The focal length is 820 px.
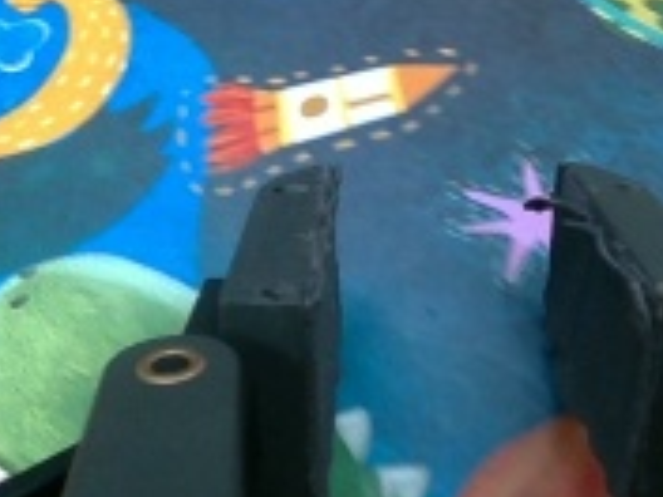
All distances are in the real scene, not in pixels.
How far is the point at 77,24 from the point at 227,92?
0.04m

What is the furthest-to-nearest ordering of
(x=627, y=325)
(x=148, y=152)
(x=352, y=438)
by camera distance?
(x=148, y=152) → (x=352, y=438) → (x=627, y=325)

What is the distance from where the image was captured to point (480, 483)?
0.336ft

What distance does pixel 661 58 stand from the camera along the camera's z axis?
12.8 centimetres

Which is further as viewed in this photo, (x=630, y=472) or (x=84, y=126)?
(x=84, y=126)

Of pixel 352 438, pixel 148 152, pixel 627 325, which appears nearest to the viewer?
pixel 627 325

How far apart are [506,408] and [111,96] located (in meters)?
0.08

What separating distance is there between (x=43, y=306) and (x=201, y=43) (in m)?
0.05

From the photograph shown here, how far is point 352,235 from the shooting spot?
0.398ft

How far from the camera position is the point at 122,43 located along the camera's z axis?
0.15 m

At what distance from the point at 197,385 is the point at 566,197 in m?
0.05

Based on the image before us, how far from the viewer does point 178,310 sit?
119 millimetres

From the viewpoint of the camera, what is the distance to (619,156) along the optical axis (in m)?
0.12

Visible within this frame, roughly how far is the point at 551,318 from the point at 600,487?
0.02m

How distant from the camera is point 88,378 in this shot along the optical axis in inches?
4.58

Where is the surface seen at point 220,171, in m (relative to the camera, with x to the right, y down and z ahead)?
(-0.017, -0.012, 0.130)

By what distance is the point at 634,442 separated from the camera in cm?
7.3

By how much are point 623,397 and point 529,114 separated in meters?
0.06

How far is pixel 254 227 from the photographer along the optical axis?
83 millimetres

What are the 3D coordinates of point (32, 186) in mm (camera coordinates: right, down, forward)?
(-48, -10, 134)

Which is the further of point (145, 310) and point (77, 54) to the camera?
point (77, 54)

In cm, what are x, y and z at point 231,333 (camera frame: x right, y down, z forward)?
(-0.8, 0.7, 7.2)
